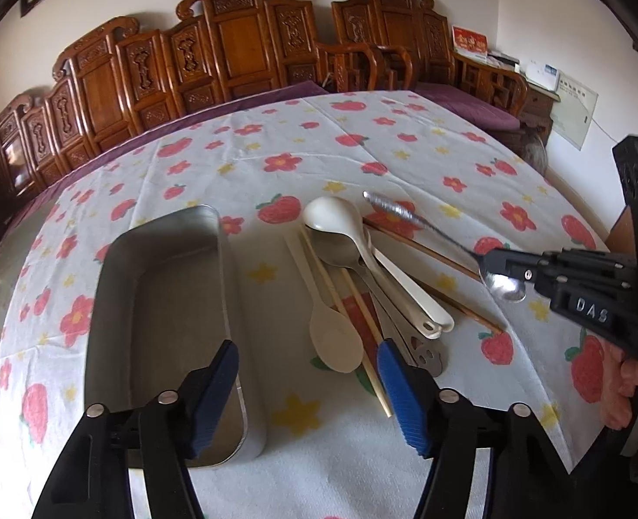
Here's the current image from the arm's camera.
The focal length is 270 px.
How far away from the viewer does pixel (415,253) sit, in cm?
Around 24.5cm.
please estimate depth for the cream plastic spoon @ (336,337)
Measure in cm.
Around 18.3cm.
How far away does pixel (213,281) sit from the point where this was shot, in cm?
Around 23.5cm.
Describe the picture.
Black gripper jaws with blue pads reach over a table with a strawberry-and-flower cloth, an empty metal tray and a pile of spoons and chopsticks, with carved wooden seating behind.
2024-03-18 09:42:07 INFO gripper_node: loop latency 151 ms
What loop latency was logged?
The logged loop latency was 151 ms.
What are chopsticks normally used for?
They are used for picking up food when eating or cooking.
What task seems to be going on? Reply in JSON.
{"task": "sorting utensils from a table into a metal tray"}
